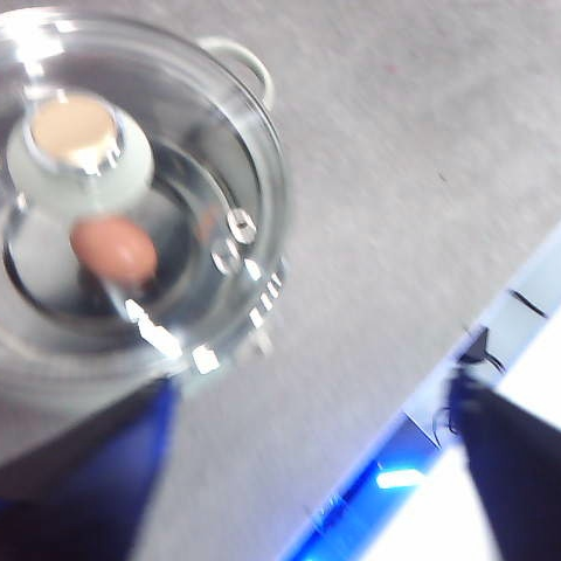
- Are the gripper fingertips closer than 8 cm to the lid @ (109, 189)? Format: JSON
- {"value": false}
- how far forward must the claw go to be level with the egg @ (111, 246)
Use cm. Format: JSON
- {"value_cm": 23.2}
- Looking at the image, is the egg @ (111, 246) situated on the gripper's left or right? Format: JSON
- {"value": "left"}
